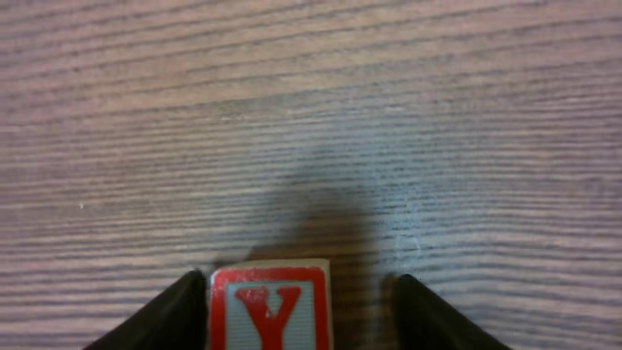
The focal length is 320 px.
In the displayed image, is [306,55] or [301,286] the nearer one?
[301,286]

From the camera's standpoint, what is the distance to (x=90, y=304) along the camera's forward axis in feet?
0.370

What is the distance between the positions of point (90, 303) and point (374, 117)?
0.125 meters

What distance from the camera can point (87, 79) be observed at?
0.134 meters

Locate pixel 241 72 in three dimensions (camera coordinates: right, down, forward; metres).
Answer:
(-0.027, -0.041, 0.128)

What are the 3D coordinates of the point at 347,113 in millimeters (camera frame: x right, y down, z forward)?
(15, -23, 121)

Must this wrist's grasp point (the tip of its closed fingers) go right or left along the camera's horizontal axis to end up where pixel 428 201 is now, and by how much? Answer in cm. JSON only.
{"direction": "right", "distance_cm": 4.2}

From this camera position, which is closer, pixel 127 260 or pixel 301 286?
pixel 301 286

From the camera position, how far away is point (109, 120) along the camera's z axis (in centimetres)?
12.9

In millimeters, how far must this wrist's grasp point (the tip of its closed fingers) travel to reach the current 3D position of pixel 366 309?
24

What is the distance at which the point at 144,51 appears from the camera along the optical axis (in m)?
0.135

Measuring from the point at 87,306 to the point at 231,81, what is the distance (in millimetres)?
100

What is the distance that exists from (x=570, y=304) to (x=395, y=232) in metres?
0.059

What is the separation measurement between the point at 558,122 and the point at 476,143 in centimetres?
3.1

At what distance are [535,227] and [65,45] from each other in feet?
0.664

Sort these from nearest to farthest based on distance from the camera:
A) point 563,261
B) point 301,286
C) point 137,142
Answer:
point 301,286 < point 563,261 < point 137,142

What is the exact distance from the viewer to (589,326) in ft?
0.323

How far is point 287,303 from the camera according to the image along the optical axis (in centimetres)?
7.7

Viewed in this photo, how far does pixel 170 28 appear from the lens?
136mm

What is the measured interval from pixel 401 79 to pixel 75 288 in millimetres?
145

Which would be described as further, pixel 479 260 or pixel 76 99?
pixel 76 99

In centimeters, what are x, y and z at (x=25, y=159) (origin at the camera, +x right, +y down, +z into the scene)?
(-11.6, -0.6, 12.8)

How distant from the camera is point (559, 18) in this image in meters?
0.123

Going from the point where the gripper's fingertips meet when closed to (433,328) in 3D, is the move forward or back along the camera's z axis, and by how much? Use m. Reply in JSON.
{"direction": "back", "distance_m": 0.027}

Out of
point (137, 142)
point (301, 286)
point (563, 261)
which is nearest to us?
point (301, 286)

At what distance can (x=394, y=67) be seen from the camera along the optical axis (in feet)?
0.406

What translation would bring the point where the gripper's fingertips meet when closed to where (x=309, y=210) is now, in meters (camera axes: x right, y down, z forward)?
(0.001, -0.021, 0.019)
